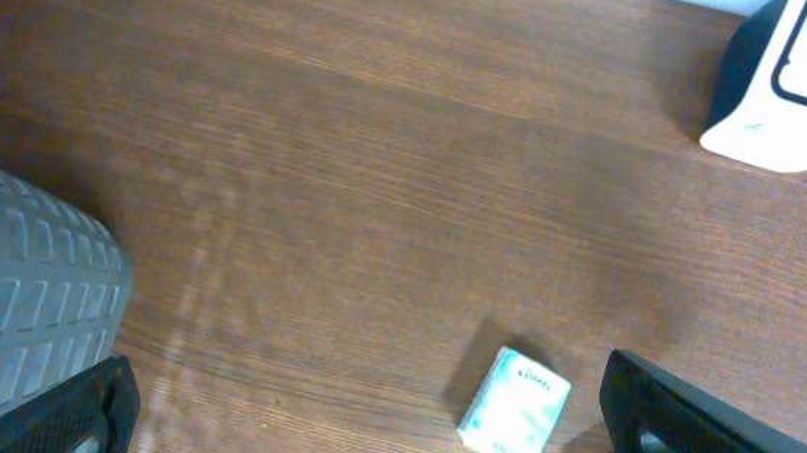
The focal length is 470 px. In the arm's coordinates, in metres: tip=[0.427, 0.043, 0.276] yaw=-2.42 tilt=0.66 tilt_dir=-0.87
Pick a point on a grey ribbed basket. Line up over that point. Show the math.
Grey ribbed basket: at (19, 268)
Where the gripper would land: (367, 327)
Offset right in the picture ~ -0.167 m
Offset up in the picture ~ 0.031 m
Picture right, in the arm's axes = (cos(yaw), sin(yaw)) = (cos(-2.42), sin(-2.42)) = (-0.751, -0.661)
Picture up, in the arm's axes = (-sin(yaw), cos(yaw)) = (0.661, -0.751)
Move = offset right * picture right + offset up * picture up = -0.167 * (-0.751, -0.661) + 0.031 * (0.661, -0.751) = (0.146, 0.087) m
Target = tip + move = (0.427, 0.043) + (0.146, 0.087) = (0.573, 0.130) m
Distance to move = sqrt(0.146**2 + 0.087**2) = 0.170 m
Already lined up (within 0.02 m)? 0.170 >= 0.02, so no
